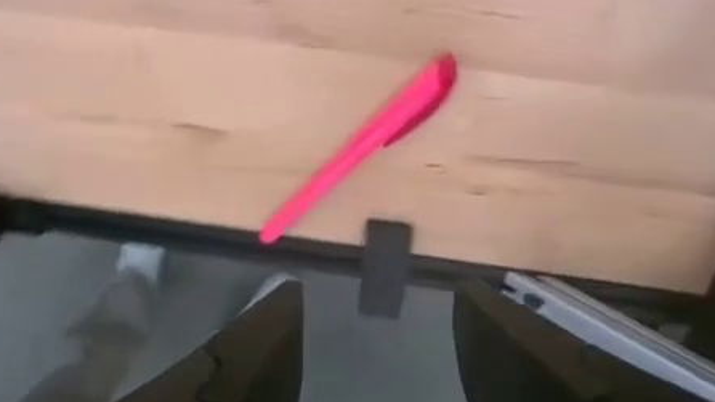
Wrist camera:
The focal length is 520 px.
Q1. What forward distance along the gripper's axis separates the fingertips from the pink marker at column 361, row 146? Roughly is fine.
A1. Around 17 cm.

